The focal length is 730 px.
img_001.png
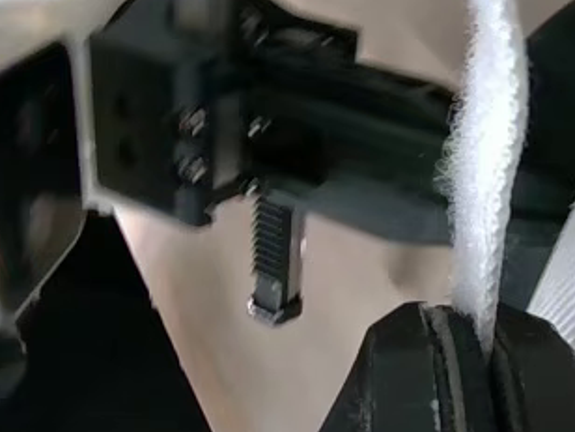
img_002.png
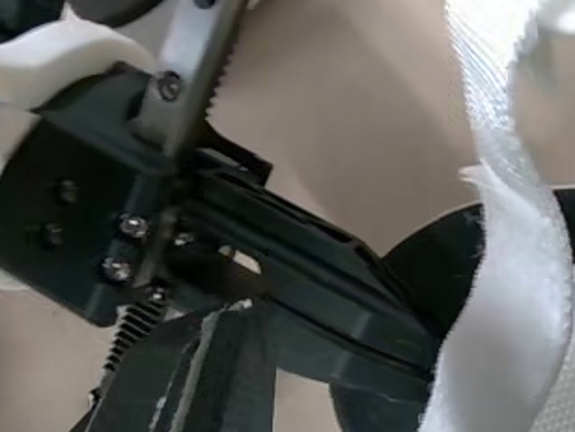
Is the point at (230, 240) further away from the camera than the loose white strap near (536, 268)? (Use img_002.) Yes.
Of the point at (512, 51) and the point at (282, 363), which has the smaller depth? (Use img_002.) The point at (512, 51).
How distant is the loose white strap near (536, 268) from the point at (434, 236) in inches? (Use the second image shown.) About 3.4 inches.
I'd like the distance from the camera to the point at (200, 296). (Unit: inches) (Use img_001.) About 13.0 inches.
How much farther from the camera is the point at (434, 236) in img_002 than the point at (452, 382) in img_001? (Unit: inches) 3.9 inches.
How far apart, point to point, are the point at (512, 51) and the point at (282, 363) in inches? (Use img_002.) About 3.7 inches.
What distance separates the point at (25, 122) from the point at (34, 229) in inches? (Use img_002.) About 1.1 inches.
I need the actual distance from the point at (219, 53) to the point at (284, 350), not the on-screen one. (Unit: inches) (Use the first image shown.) About 5.7 inches.
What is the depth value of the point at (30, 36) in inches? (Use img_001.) About 5.4 inches.
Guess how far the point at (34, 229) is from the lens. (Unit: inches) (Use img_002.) About 6.1 inches.
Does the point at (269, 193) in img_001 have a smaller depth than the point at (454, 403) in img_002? No.
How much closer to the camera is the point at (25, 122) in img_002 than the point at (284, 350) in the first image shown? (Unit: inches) 5.3 inches.
